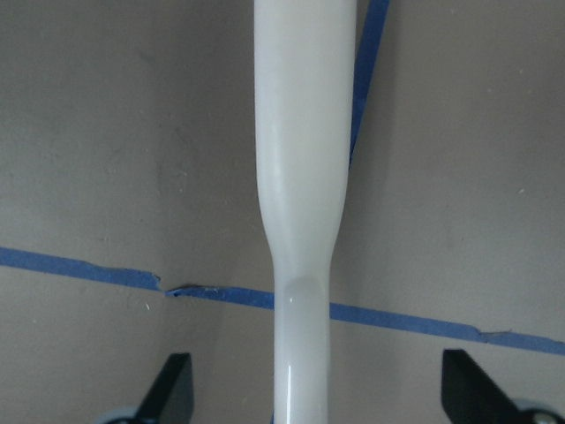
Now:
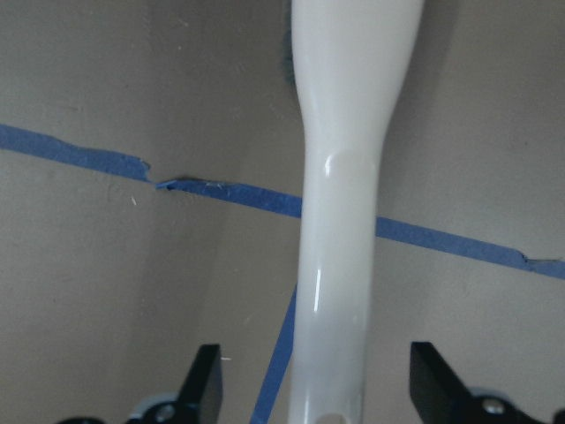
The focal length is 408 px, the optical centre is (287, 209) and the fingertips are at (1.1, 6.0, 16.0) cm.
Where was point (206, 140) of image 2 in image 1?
[203, 255]
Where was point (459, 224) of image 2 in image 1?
[417, 308]
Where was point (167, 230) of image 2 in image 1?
[175, 328]
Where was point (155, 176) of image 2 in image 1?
[164, 285]
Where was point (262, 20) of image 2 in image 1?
[242, 166]
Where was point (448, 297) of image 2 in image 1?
[416, 369]
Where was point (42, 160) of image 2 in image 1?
[76, 279]
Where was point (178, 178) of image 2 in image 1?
[183, 286]
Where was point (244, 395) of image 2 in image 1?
out of view
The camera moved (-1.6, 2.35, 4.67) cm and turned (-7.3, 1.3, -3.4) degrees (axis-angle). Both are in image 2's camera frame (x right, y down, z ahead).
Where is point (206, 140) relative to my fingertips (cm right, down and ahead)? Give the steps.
In image 1: (203, 255)
Lens distortion: small
With the camera's turn undone = (203, 255) rotated by (7.3, -1.3, 3.4) degrees = (193, 198)
Parallax in y = 198 - 140 = 58 px
Pixels from centre = 198 - 209 = -11 px
Depth = (focal length · move down - pixels from centre · move ahead) / parallax = (408 · 2.35 - (-11) · 4.67) / 58 = (958.8 - (-51.37)) / 58 = 1010.17 / 58 = 17.4 cm
Right of the camera = (x - centre x) · depth / focal length = (206 - 287) · 17.4 / 408 = -3.5 cm
Down from the camera = (y - centre y) · depth / focal length = (140 - 209) · 17.4 / 408 = -2.9 cm
Offset = (right, down, depth) - fingertips = (-3.5, -2.9, 17.4) - (1.1, 6.0, 16.0) = (-4.6, -8.9, 1.4) cm
Would closing now pinch that exact spot? no
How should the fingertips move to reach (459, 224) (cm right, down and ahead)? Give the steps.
In image 1: (417, 308)
Lens distortion: small
With the camera's turn undone = (417, 308) rotated by (7.3, -1.3, 3.4) degrees = (400, 261)
Parallax in x = 400 - 459 = -59 px
Pixels from centre = 400 - 287 = 113 px
Depth = (focal length · move right - pixels from centre · move ahead) / parallax = (408 · (-1.6) - 113 · 4.67) / (-59) = (-652.8 - 527.71) / (-59) = -1180.51 / (-59) = 20.0 cm
Right of the camera = (x - centre x) · depth / focal length = (459 - 287) · 20.0 / 408 = 8.4 cm
Down from the camera = (y - centre y) · depth / focal length = (224 - 209) · 20.0 / 408 = 0.7 cm
Offset = (right, down, depth) - fingertips = (8.4, 0.7, 20.0) - (1.1, 6.0, 16.0) = (7.3, -5.3, 4.0) cm
Would closing now pinch that exact spot? no
